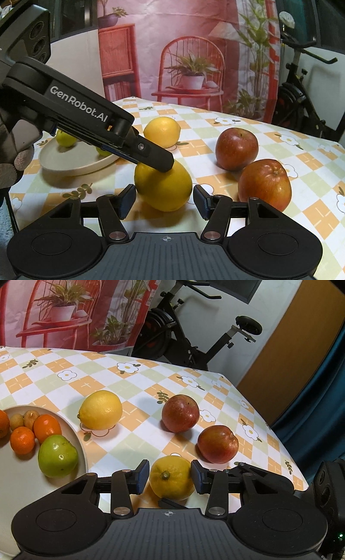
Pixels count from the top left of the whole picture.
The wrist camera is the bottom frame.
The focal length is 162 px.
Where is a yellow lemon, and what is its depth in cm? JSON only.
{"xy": [171, 478], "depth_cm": 14.3}
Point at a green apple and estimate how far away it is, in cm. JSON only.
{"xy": [57, 456], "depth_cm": 12.9}
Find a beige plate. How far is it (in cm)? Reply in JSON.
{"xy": [82, 450], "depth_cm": 16.1}
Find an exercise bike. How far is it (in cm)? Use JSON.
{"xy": [183, 334], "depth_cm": 109.4}
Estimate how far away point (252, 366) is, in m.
0.744
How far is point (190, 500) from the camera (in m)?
0.200
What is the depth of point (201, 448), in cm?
25.1
